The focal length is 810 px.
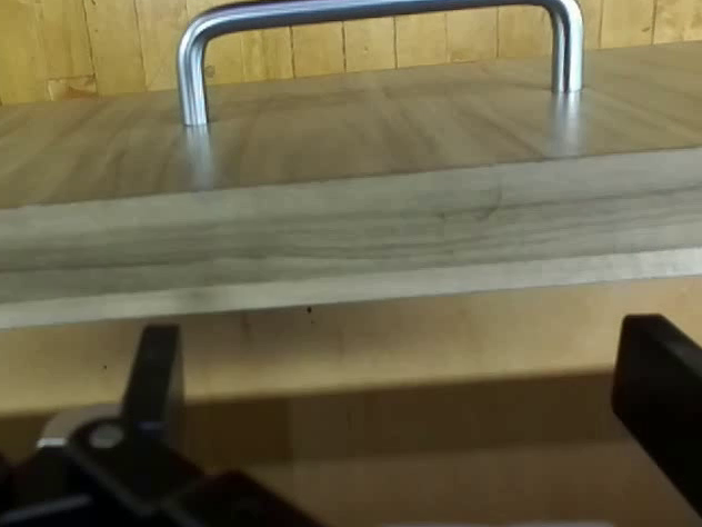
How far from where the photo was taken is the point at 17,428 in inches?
11.13

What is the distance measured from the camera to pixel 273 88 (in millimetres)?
274

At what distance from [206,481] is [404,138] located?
0.357 ft

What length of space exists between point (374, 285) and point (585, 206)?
0.04 metres

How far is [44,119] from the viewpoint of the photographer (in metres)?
0.25

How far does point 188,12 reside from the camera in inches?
35.66

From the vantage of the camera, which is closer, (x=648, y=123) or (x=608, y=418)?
(x=648, y=123)

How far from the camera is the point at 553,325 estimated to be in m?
0.29

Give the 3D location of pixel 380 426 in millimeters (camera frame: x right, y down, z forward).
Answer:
(10, 58, 295)

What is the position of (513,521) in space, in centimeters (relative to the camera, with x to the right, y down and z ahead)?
(5.9, 9.6, 31.2)

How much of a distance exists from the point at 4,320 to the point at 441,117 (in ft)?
0.37

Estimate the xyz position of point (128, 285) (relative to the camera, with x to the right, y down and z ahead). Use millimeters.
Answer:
(-44, 4, 156)

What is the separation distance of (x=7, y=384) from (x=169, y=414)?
0.18 meters

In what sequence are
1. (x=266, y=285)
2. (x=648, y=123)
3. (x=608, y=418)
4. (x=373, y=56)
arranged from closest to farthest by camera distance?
1. (x=266, y=285)
2. (x=648, y=123)
3. (x=608, y=418)
4. (x=373, y=56)

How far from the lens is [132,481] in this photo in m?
0.10

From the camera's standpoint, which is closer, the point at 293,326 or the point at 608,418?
the point at 293,326

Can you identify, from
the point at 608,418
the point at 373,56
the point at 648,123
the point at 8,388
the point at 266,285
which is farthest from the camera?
the point at 373,56

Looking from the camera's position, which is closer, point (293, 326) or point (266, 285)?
point (266, 285)

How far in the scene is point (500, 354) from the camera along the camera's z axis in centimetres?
29.1

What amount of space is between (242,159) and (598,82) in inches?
4.44

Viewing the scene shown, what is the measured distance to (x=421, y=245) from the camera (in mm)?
160

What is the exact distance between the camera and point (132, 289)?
0.514 feet

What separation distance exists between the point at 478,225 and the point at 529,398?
6.00 inches
